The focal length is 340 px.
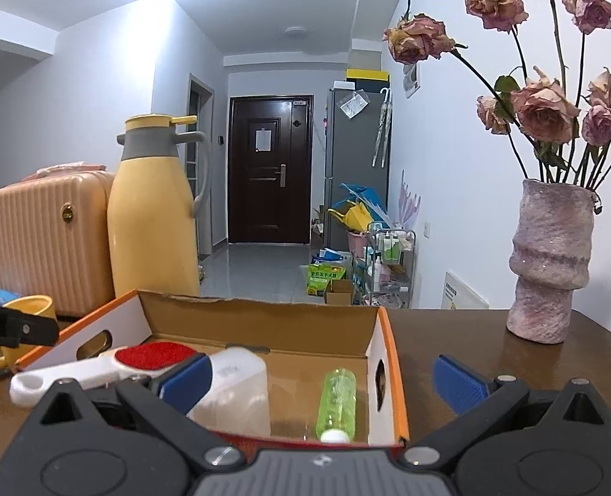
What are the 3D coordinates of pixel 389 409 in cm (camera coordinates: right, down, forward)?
(5.9, 11.5, 21.8)

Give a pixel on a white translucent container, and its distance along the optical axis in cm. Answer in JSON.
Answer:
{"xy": [241, 397], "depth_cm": 21.4}

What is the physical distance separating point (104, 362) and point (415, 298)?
1879 millimetres

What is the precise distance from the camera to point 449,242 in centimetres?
144.3

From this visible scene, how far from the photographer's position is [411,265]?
199.6 cm

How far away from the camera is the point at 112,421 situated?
0.071 m

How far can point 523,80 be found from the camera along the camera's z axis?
2.479ft

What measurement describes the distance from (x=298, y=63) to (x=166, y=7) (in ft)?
7.225

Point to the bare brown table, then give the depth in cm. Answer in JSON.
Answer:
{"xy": [529, 358], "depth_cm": 37.6}

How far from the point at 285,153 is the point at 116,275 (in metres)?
4.306

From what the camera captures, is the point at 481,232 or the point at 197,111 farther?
the point at 197,111

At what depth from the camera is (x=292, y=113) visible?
4.452 meters

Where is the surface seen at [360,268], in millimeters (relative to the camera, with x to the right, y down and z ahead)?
(401, 151, 2444)

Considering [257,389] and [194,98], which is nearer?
[257,389]

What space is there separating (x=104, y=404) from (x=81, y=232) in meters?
0.460

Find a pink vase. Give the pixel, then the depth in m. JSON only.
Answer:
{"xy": [551, 262], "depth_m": 0.382}

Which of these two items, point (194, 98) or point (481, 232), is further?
point (194, 98)

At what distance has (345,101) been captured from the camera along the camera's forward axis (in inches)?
110.62

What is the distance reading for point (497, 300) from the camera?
0.959 meters

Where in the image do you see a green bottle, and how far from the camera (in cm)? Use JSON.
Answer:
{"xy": [338, 404], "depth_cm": 26.6}

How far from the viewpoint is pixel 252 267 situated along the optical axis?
3.740 m
